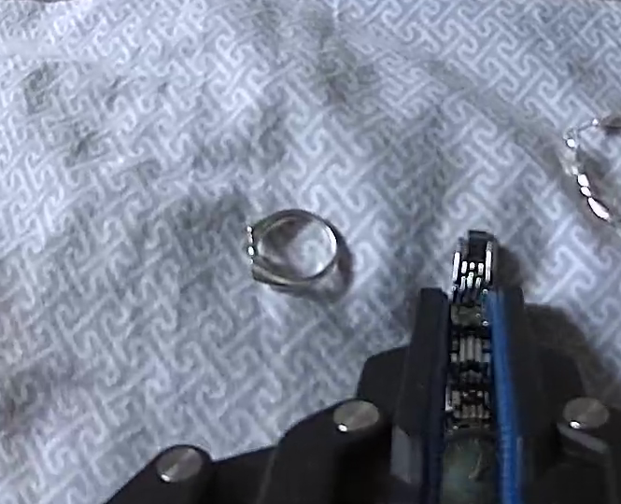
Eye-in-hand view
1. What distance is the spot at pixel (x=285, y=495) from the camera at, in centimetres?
7.2 cm
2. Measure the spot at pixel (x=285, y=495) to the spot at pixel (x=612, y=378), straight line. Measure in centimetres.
7.7 cm
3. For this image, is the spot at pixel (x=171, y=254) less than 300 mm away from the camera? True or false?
True
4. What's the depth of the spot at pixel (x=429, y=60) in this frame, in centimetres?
15.2 cm
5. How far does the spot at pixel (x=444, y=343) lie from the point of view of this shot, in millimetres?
103 mm
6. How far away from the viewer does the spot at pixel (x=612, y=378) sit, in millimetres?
109 mm
